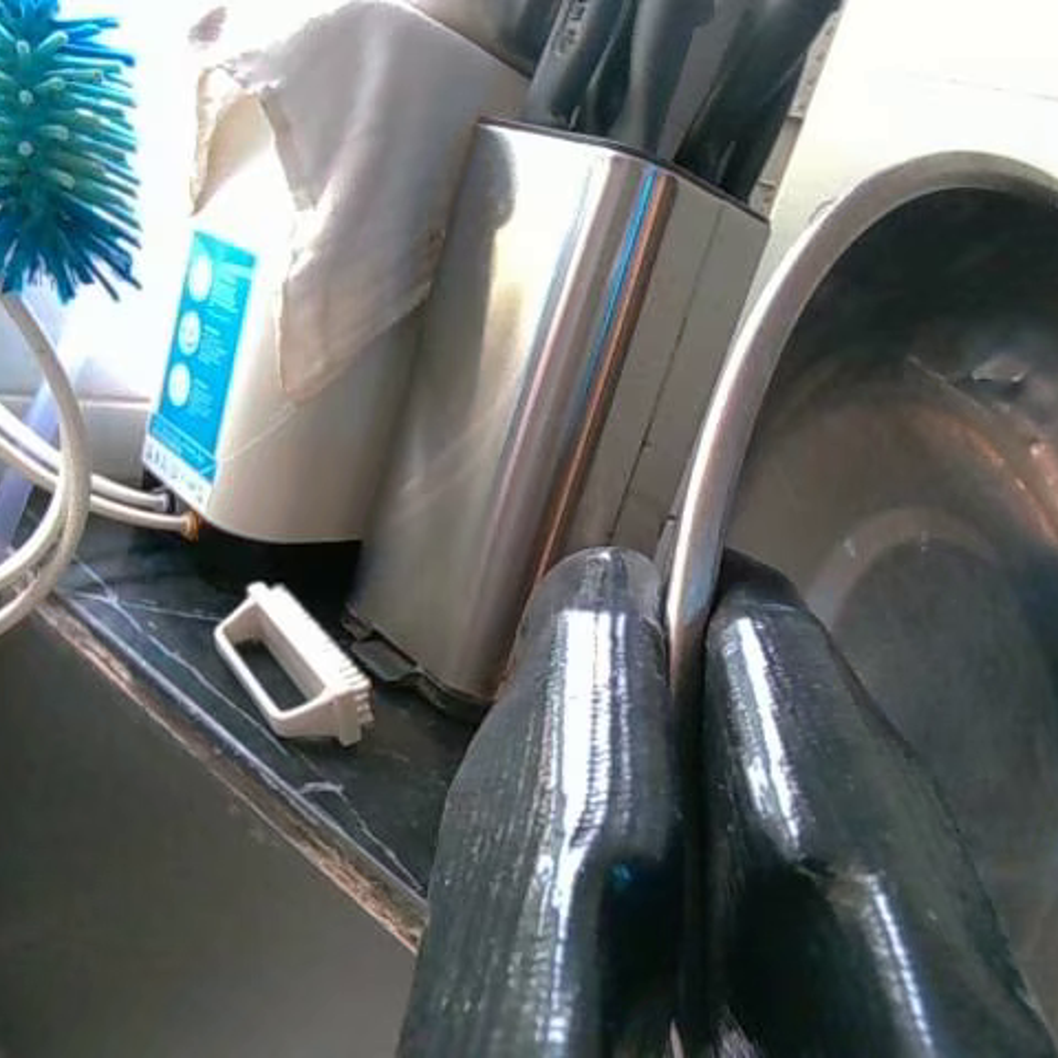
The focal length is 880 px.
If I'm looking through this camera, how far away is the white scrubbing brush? approx. 0.331 m
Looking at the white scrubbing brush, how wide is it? approx. 0.035 m
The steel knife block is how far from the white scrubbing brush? approx. 0.134 m
